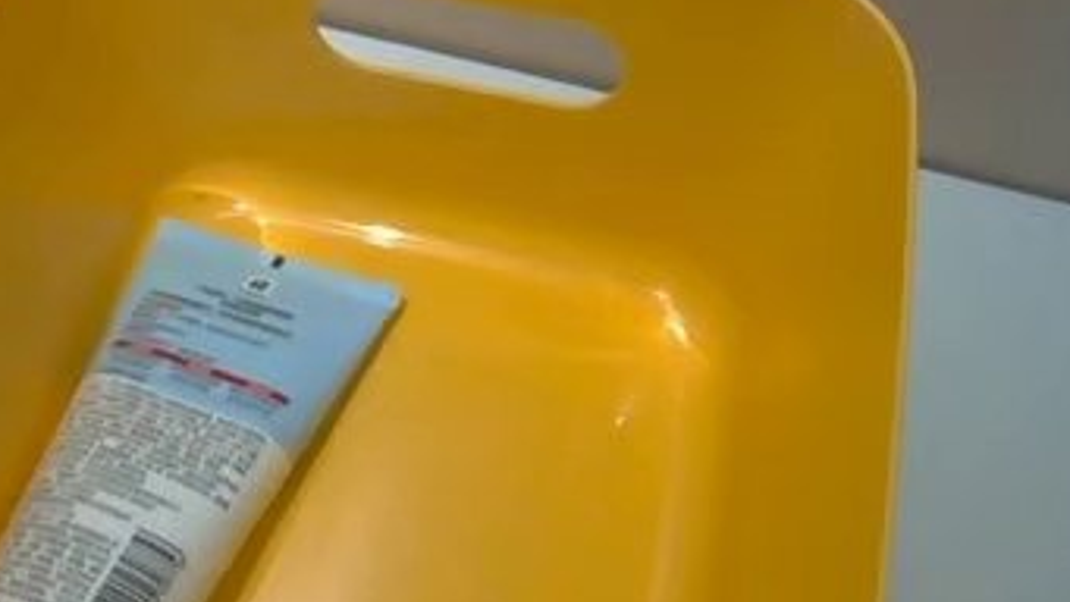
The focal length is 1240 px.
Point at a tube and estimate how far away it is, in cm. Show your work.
Location: (233, 346)
Edges: (40, 467), (225, 567)
Size in pixels = sqrt((225 - 40)^2 + (567 - 467)^2) = 210 px
True size: about 5.5 cm
Distance = focal length * true size / size in pixels = 1240 * 5.5 / 210 = 32.5 cm
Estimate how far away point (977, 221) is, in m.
0.380
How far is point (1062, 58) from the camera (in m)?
0.338
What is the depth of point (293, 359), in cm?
34.3
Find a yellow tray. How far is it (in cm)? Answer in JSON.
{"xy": [594, 487], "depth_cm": 34.7}
